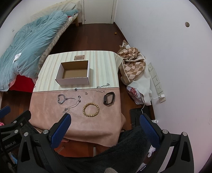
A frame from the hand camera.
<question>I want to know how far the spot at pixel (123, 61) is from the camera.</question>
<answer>Around 87.5 cm</answer>
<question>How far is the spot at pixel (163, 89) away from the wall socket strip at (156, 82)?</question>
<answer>Around 12.1 cm</answer>
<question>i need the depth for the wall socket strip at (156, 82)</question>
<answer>Around 71.8 cm</answer>
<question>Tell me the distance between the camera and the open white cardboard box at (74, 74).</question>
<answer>Around 46.6 cm</answer>
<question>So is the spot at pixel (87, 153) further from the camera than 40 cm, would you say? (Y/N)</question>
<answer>Y</answer>
